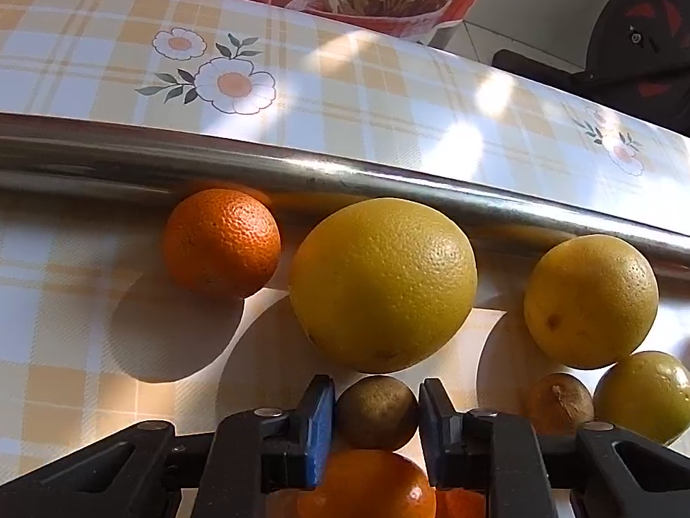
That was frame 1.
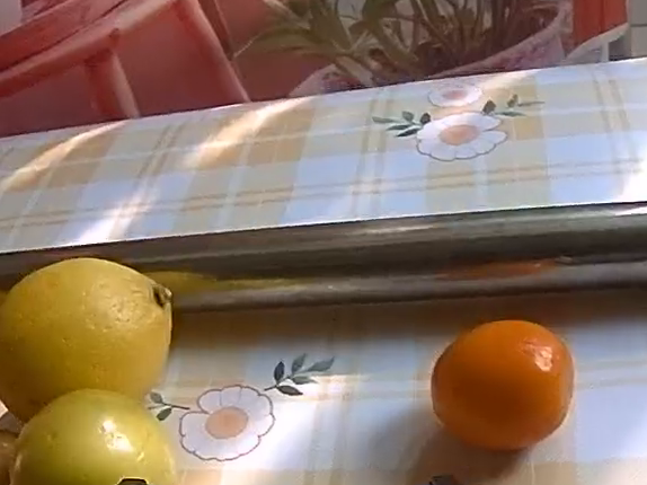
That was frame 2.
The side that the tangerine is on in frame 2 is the right.
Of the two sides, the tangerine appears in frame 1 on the left.
